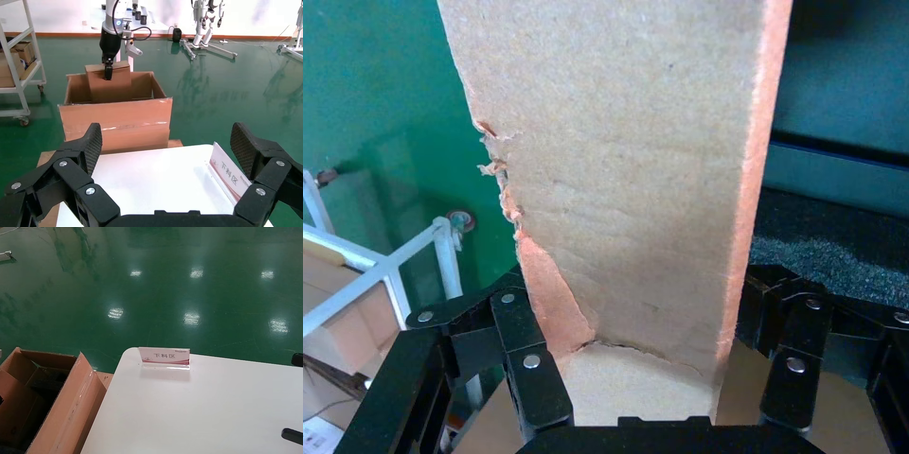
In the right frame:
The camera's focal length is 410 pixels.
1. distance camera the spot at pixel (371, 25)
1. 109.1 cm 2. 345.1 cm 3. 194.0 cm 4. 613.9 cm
1
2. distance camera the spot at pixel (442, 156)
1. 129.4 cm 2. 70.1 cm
1
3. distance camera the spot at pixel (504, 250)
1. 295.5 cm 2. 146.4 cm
2
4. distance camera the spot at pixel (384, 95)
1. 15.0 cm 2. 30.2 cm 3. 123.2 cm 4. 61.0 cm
3
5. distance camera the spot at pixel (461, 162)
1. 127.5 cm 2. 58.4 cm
1
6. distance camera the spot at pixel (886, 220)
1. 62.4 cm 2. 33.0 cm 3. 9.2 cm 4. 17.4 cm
2
